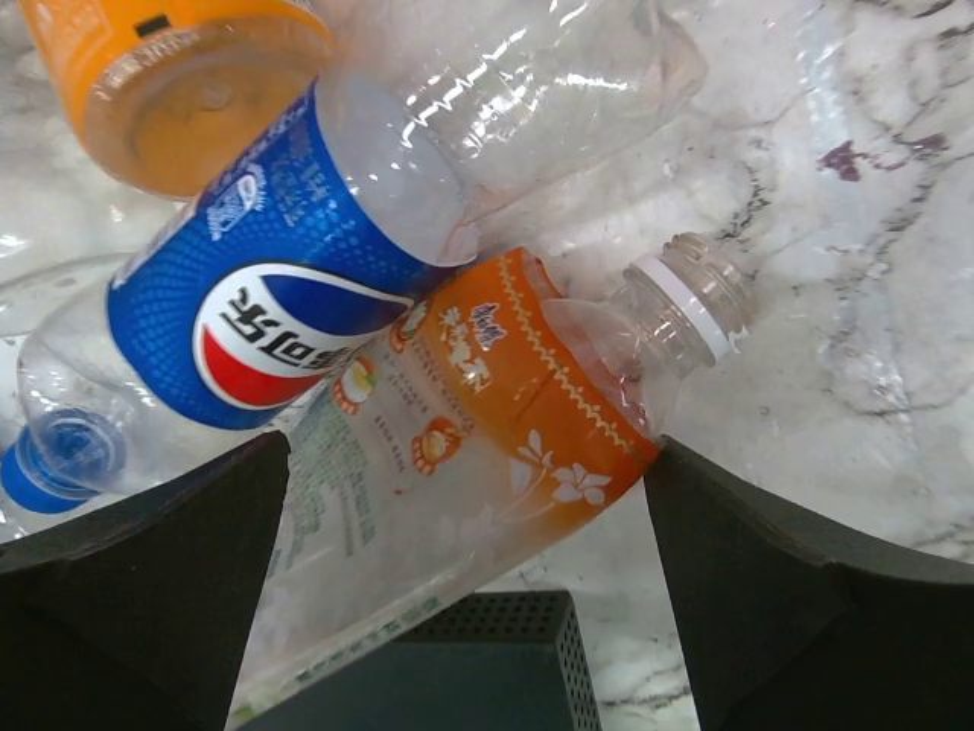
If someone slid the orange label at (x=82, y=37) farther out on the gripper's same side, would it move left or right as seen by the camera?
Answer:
Left
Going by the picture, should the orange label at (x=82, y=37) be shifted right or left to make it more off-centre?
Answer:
Left
